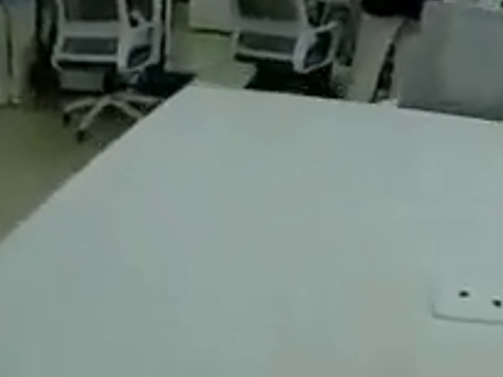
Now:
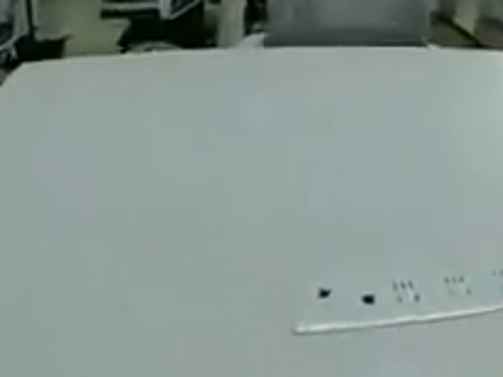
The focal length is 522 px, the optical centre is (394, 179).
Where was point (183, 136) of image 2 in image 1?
[342, 167]
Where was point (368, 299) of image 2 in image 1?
[491, 302]
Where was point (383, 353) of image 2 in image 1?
[499, 340]
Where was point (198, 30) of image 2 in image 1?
[326, 87]
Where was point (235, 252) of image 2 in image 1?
[388, 256]
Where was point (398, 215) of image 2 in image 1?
out of view
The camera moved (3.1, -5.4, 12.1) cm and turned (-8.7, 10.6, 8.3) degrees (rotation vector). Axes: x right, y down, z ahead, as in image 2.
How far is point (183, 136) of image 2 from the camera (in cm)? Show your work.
In image 1: (342, 167)
Lens distortion: too large to triangulate
Depth ≈ 56.0 cm
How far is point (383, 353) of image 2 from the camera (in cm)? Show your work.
In image 1: (499, 340)
Lens distortion: too large to triangulate
Depth ≈ 33.8 cm
